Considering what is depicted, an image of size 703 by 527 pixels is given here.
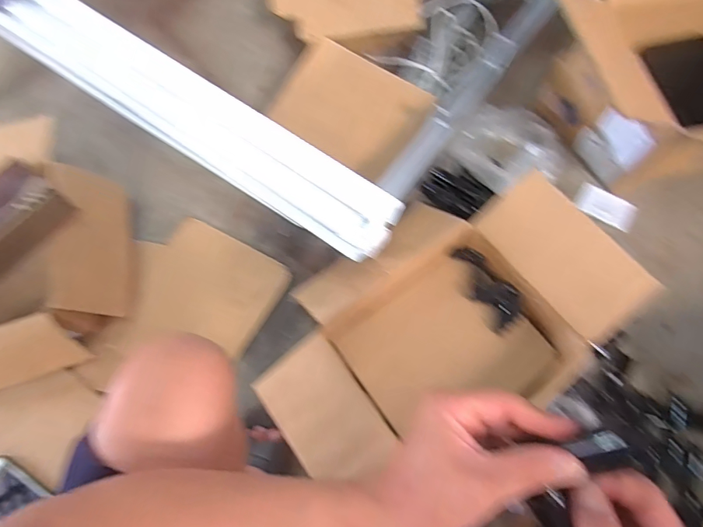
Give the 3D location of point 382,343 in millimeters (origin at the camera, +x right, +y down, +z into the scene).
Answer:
(57, 145, 800)

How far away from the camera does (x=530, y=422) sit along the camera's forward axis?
0.30 metres

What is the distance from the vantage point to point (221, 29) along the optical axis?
1130mm

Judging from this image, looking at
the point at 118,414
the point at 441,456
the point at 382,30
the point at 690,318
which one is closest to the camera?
the point at 441,456

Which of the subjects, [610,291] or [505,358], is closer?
[610,291]

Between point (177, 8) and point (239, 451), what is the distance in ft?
3.94

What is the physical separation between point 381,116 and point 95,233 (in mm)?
598

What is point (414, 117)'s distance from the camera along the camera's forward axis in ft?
2.85

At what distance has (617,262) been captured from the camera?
67.9cm

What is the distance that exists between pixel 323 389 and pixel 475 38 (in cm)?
92.6

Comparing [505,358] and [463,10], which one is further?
[463,10]

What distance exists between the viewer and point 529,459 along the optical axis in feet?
0.92

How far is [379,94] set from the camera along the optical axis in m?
0.90

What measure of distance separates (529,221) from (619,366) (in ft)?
1.01

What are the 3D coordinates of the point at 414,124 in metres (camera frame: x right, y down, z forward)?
(0.125, -0.274, 0.871)

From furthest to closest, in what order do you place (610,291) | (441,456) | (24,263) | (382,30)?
(382,30) → (24,263) → (610,291) → (441,456)

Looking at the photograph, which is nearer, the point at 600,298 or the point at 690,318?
the point at 600,298

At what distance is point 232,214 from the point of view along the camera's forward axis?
37.34 inches

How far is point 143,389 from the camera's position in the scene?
1.198 feet

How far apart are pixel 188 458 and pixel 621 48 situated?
890mm

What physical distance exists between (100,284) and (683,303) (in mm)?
1123

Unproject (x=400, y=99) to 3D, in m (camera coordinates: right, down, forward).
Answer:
(0.098, -0.327, 0.878)

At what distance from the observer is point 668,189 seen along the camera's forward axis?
930mm
